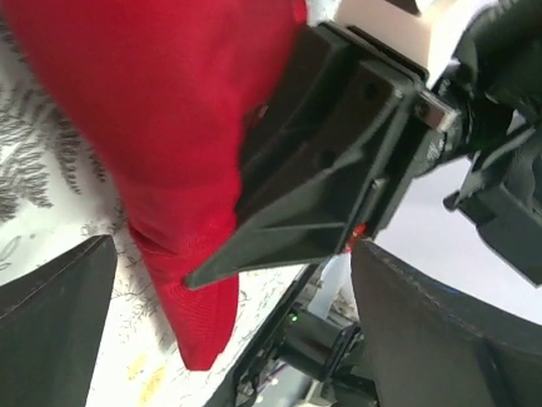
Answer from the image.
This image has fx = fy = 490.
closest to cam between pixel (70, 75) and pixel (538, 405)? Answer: pixel (538, 405)
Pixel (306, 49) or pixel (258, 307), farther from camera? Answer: pixel (258, 307)
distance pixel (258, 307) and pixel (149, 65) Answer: about 13.8 in
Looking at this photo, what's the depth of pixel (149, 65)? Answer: about 4.8 in
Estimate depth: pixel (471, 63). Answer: about 9.8 in
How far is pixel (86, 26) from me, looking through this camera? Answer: about 4.4 in
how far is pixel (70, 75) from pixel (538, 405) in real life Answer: about 4.6 in
